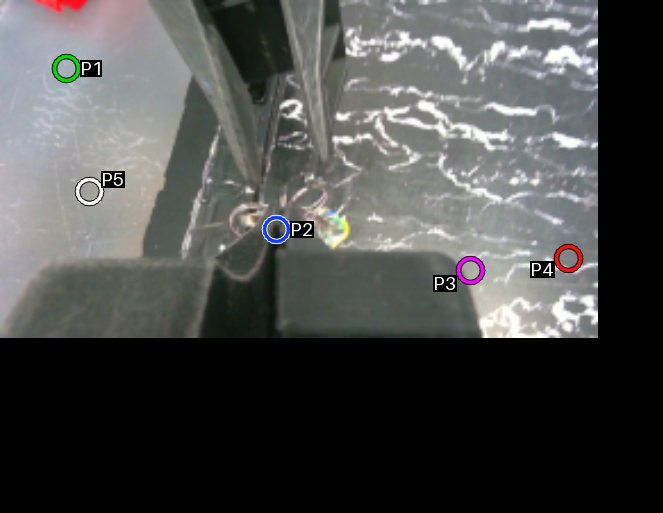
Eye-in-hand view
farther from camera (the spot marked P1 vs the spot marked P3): the spot marked P1
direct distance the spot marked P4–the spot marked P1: 69.3 centimeters
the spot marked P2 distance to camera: 10.4 centimeters
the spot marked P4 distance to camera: 30.9 centimeters
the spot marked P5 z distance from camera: 38.2 centimeters
